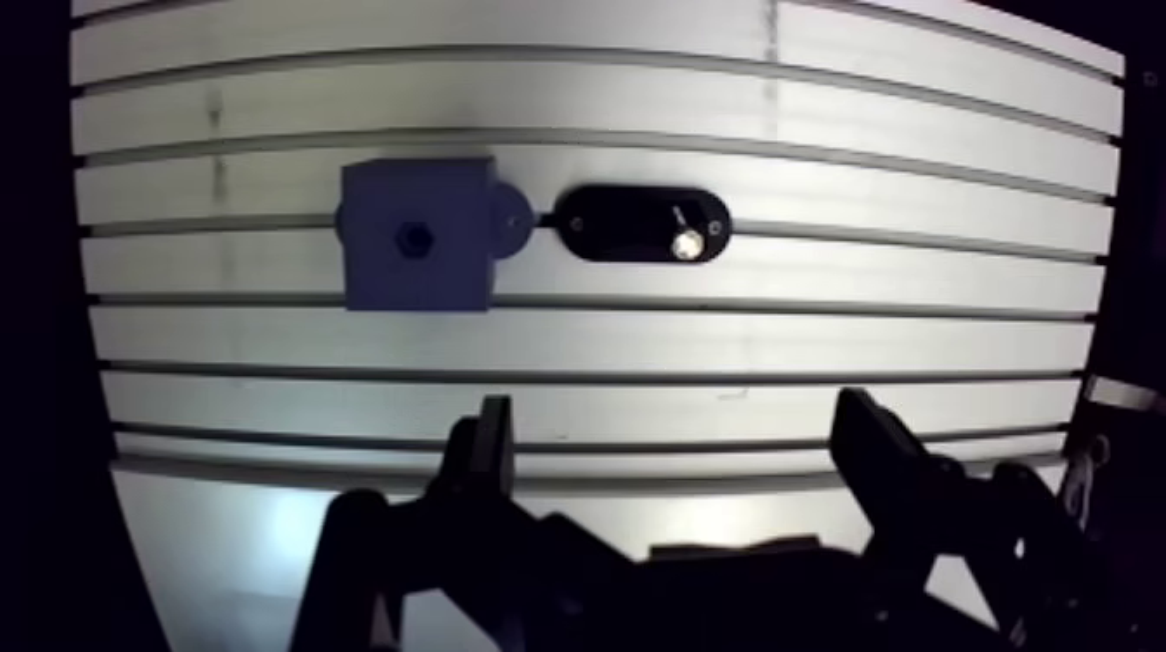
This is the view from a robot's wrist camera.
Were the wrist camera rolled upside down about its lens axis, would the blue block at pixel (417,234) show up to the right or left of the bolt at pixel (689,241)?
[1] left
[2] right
2
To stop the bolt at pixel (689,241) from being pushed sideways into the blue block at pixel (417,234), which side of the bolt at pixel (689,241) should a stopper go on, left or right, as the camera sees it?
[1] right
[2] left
2
